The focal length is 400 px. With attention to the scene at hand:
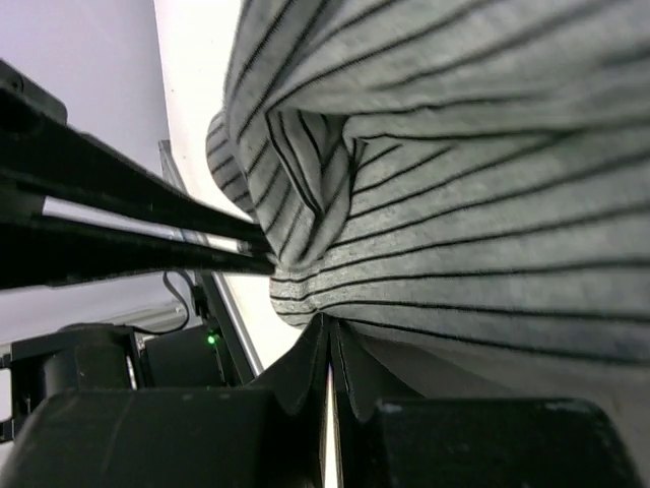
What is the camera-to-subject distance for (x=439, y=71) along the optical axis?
7.4 cm

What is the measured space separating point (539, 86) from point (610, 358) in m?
0.046

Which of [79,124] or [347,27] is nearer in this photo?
[347,27]

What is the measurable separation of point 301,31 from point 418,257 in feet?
0.186

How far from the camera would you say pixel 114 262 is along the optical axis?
0.317 ft

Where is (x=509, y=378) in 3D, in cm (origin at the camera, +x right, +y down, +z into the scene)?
(3.8, 2.8, 8.6)

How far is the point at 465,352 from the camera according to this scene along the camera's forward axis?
9.1cm

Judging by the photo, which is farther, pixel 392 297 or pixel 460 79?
pixel 392 297

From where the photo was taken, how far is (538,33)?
0.060 meters

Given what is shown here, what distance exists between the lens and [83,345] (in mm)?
281

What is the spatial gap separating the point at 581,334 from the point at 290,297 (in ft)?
0.297

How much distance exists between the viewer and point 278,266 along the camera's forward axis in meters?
0.139

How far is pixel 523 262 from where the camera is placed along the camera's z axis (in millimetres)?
76

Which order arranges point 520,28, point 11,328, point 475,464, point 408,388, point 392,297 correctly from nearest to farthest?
point 475,464 → point 520,28 → point 408,388 → point 392,297 → point 11,328

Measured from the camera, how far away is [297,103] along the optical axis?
9.3cm

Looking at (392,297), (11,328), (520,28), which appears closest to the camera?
(520,28)

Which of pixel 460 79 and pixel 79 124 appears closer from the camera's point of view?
pixel 460 79

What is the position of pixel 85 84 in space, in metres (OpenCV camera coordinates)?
(-0.267, -0.178, 0.425)

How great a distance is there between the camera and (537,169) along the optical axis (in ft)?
0.234

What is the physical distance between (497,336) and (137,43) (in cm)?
47.9

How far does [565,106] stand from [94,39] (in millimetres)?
480

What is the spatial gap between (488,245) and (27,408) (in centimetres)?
30.2

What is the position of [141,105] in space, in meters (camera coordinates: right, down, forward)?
(-0.225, -0.171, 0.466)
